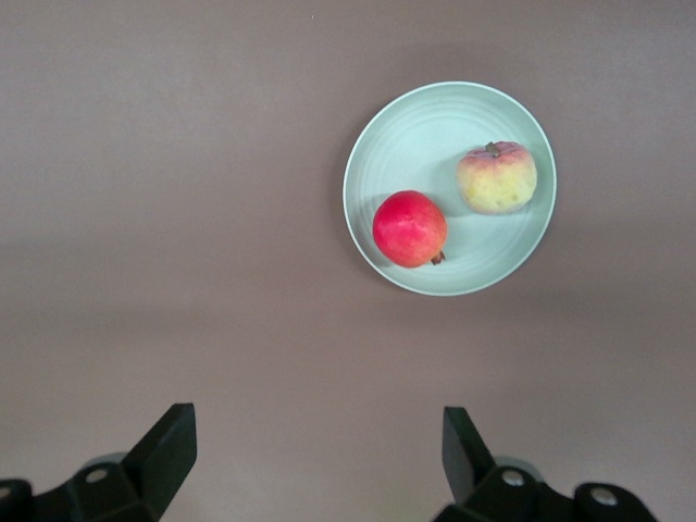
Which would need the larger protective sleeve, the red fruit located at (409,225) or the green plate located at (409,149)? the green plate
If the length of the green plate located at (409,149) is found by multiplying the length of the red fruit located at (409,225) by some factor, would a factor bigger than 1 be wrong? no
